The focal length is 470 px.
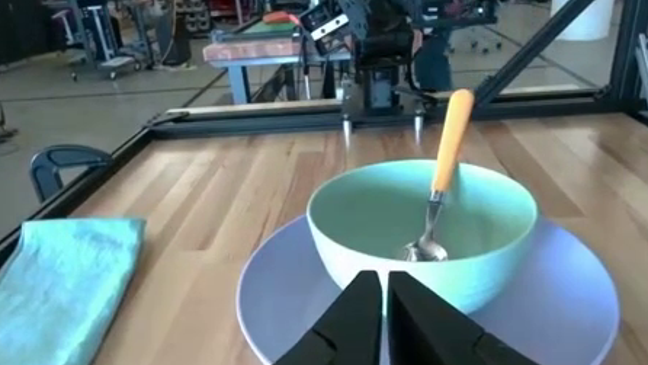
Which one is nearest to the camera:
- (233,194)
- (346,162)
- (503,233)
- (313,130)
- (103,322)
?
(503,233)

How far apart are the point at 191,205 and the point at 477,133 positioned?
39.8 cm

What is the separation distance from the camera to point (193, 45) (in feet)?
16.964

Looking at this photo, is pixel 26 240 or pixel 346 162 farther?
pixel 346 162

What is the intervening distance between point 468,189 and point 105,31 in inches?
204.78

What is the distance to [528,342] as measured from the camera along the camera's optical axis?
0.920 feet

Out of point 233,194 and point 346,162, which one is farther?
point 346,162

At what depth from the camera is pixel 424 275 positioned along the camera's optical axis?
241mm

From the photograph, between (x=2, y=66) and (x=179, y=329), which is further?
(x=2, y=66)

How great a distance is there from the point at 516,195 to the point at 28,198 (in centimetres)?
318.6

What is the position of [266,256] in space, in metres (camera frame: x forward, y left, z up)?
(0.364, 0.044, -0.057)

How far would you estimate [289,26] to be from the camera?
2089 mm

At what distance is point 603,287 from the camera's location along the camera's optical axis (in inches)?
11.36

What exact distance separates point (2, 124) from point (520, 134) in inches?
166.87

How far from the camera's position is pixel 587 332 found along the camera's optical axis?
267 mm

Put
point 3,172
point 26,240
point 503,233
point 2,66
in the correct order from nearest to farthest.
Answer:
1. point 503,233
2. point 26,240
3. point 3,172
4. point 2,66

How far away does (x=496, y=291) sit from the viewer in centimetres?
26.5

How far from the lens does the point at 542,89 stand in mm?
762

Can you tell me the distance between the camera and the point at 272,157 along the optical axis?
2.138ft

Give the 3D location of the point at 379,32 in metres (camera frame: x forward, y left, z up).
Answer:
(0.610, -0.072, 0.190)

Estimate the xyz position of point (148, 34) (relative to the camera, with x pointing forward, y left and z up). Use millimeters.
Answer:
(4965, 1772, 1499)

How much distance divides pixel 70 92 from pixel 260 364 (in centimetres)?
509.0

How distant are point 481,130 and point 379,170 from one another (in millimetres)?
373
